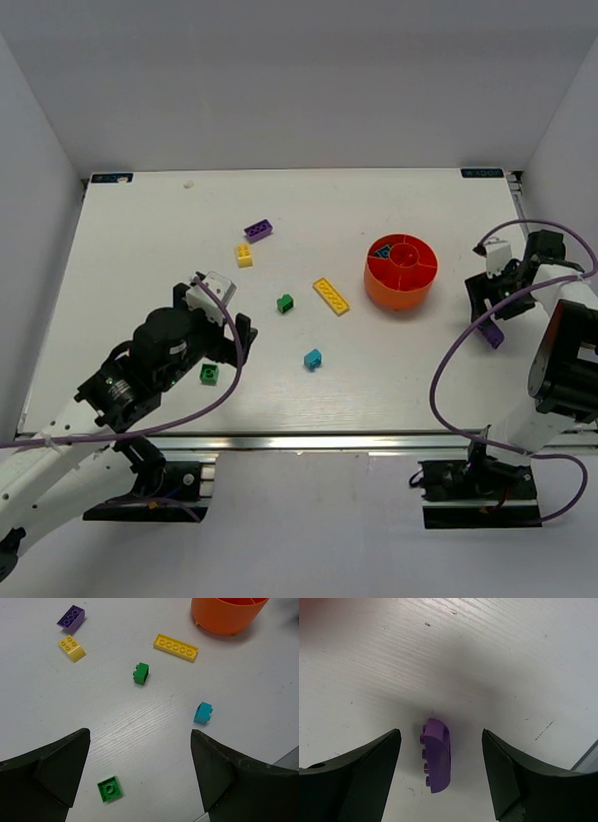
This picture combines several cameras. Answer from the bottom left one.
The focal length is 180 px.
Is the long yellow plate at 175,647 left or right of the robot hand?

right

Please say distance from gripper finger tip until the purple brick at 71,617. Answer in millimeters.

390 mm

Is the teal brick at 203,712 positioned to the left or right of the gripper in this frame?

right

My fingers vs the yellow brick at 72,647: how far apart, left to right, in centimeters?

left 15.3 cm

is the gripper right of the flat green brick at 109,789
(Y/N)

Y

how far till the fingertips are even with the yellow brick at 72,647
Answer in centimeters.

26.7 cm

